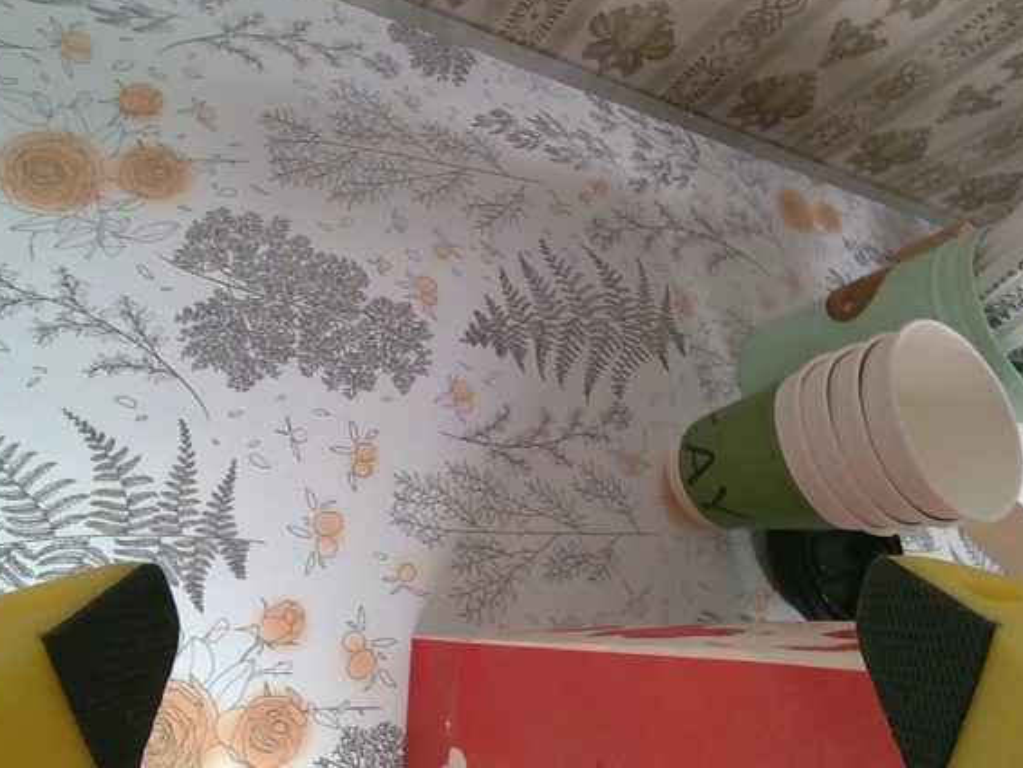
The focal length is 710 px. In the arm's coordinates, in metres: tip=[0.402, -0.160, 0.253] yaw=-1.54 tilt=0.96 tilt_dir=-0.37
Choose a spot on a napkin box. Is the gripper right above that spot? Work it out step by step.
Napkin box: pixel (689, 694)
Going straight down, the gripper lands at: (233, 624)
Offset right in the picture ≈ 0.075 m
Offset up in the picture ≈ -0.019 m
Picture right, in the arm's axes = (cos(yaw), sin(yaw)) = (cos(-1.54), sin(-1.54)) = (0.031, -1.000)
Picture up, in the arm's axes = (-sin(yaw), cos(yaw)) = (1.000, 0.031)
Move = offset right × picture right + offset up × picture up = 0.075 × (0.031, -1.000) + (-0.019) × (1.000, 0.031) = (-0.017, -0.076) m
Target = tip + move = (0.402, -0.160) + (-0.017, -0.076) = (0.385, -0.236) m
Distance to move = √((-0.017)² + (-0.076)²) = 0.078 m
Lined up (within 0.02 m)? 0.078 ≥ 0.02, so no
